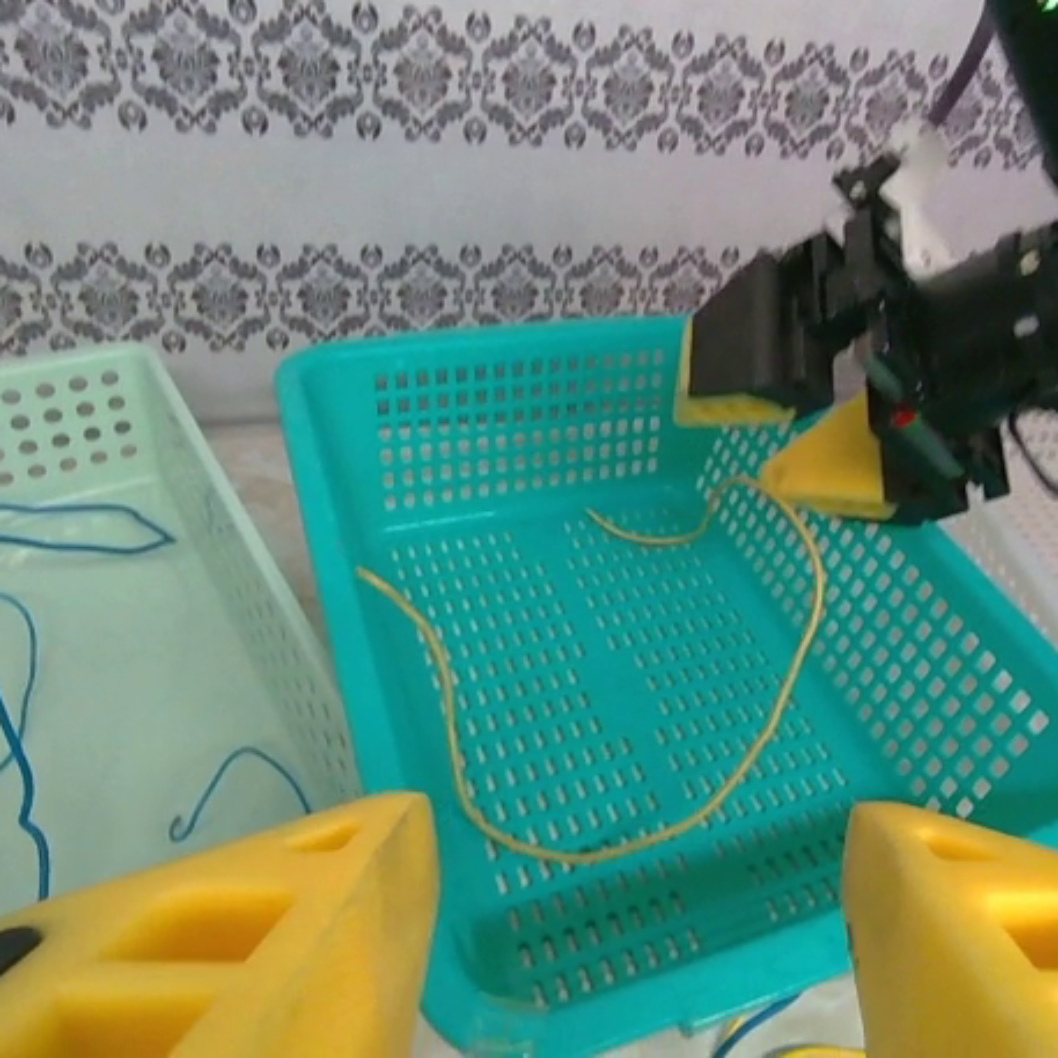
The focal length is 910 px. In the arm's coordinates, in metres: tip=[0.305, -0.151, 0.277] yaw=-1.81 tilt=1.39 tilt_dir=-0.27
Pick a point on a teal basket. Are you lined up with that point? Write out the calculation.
Teal basket: at (512, 422)
Going straight down, the gripper lands: below the image
Error right in the image: about -0.040 m
Error up in the image: about 0.382 m
Image right, in the arm's axes = (cos(yaw), sin(yaw)) = (cos(-1.81), sin(-1.81)) = (-0.237, -0.972)
Image up, in the arm's axes = (-sin(yaw), cos(yaw)) = (0.972, -0.237)
Move = error right * image right + error up * image up = -0.040 * (-0.237, -0.972) + 0.382 * (0.972, -0.237) = (0.381, -0.052) m
New position = tip + move = (0.305, -0.151) + (0.381, -0.052) = (0.686, -0.203) m
Length of the move = sqrt(0.381^2 + (-0.052)^2) = 0.385 m
Lined up (within 0.02 m)? 0.385 >= 0.02, so no
